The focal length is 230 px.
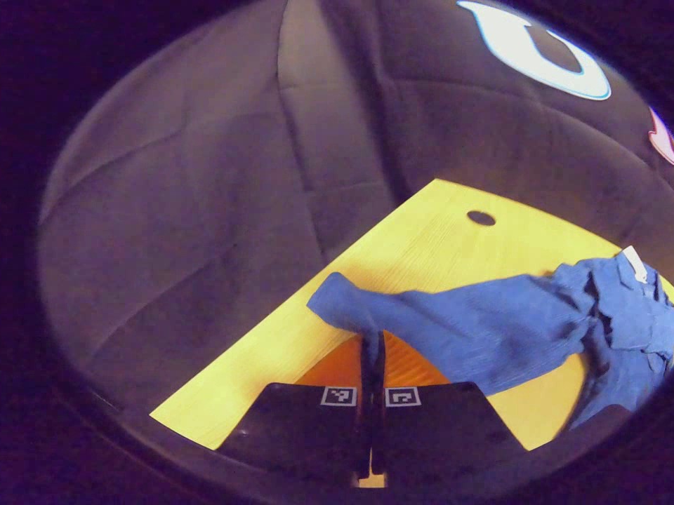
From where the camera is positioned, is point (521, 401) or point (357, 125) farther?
point (357, 125)

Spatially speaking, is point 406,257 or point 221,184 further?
point 221,184

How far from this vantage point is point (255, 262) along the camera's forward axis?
1.756 feet

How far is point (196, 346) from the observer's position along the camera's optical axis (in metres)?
0.47

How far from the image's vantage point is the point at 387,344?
120mm

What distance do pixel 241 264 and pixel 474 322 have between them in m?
0.50

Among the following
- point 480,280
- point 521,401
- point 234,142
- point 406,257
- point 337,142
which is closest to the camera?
point 521,401

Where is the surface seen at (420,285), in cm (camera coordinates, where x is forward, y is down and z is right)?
(25.7, 4.6, 10.2)

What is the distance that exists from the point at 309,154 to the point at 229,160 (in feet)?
0.64

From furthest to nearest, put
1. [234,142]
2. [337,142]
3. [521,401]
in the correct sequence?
[337,142]
[234,142]
[521,401]

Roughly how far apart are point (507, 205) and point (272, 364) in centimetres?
54.3

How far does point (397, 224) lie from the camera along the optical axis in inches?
14.66

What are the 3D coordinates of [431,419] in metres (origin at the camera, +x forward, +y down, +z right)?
(0.049, 0.064, 0.028)

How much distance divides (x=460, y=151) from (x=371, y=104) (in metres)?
0.23

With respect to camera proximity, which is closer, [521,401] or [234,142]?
[521,401]

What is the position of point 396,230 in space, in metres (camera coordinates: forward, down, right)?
(0.359, -0.042, 0.097)

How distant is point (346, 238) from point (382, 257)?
35.3cm

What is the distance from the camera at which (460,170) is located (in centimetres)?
39.3

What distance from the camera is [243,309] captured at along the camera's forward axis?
0.55m

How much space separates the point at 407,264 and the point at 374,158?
35.3 centimetres

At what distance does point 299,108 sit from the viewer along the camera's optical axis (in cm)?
41.4

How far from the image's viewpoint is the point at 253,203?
0.48 metres

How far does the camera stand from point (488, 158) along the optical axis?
1.086 ft
